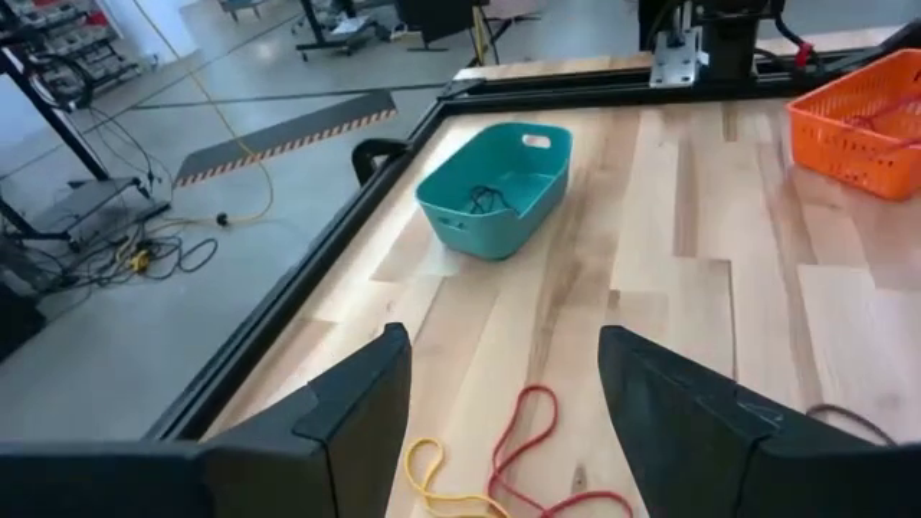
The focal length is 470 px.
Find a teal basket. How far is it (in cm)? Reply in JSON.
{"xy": [487, 196], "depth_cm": 49.6}
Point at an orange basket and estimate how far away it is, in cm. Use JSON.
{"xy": [852, 146], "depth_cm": 37.0}
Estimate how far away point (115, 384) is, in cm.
165.6
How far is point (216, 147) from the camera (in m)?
3.228
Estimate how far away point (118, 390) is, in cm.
162.6
